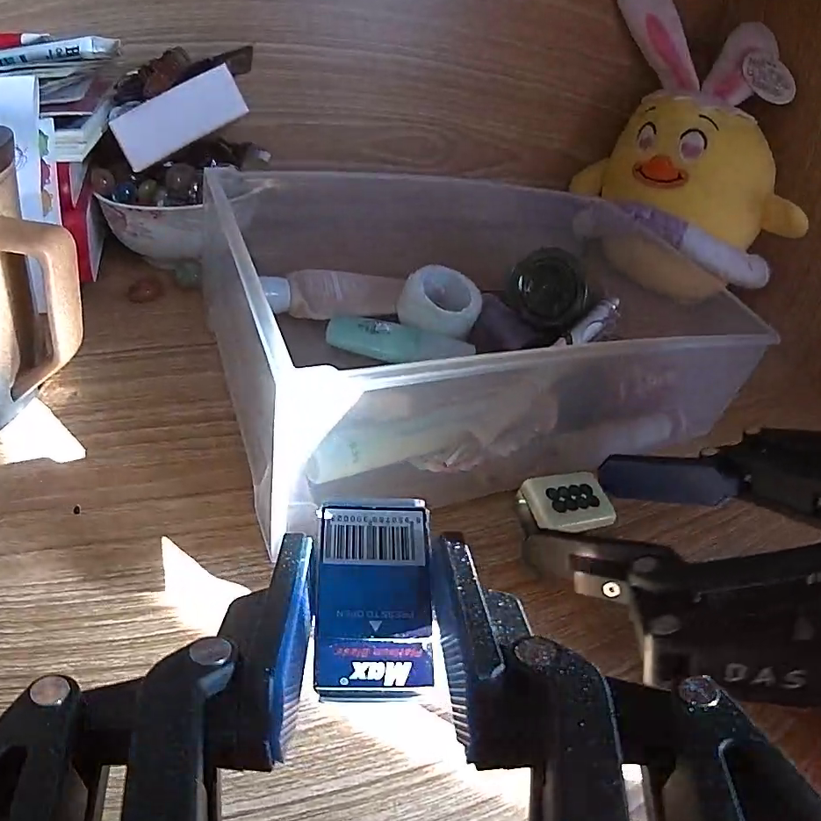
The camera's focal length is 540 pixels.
Input: To reach the yellow plush chick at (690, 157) in this image, which way should the white tape roll go vertically?
Output: Up
Input: To reach the white tape roll, which way would the yellow plush chick need to slide across the image, right or left?
Output: Left
Input: If the gripper fingers can only open to 3 inches, is the white tape roll too wide to fit between them?
Output: No
